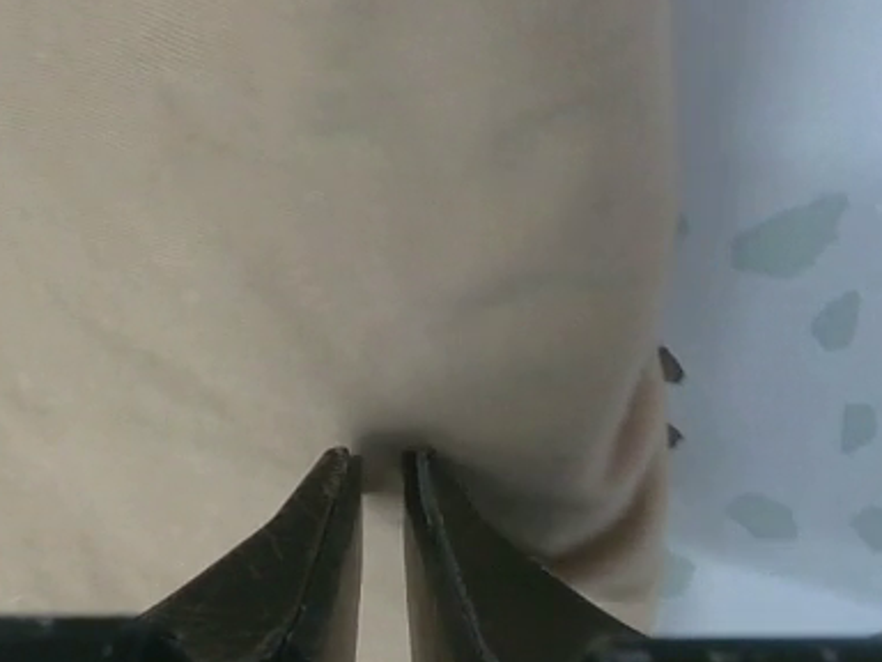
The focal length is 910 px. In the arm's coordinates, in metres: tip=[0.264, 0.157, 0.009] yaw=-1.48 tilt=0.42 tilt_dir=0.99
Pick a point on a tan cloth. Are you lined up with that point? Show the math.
Tan cloth: pixel (127, 150)
Going straight down, the gripper lands at: (381, 463)
Error right in the picture ≈ -0.041 m
Error up in the picture ≈ 0.049 m
Picture right, in the arm's axes = (cos(yaw), sin(yaw)) = (cos(-1.48), sin(-1.48)) = (0.091, -0.996)
Picture up, in the arm's axes = (-sin(yaw), cos(yaw)) = (0.996, 0.091)
Move = error right × picture right + error up × picture up = -0.041 × (0.091, -0.996) + 0.049 × (0.996, 0.091) = (0.045, 0.045) m
New position = tip + move = (0.264, 0.157) + (0.045, 0.045) = (0.309, 0.202) m
Length of the move = √(0.045² + 0.045²) = 0.064 m
Lined up (within 0.02 m)? 0.064 ≥ 0.02, so no
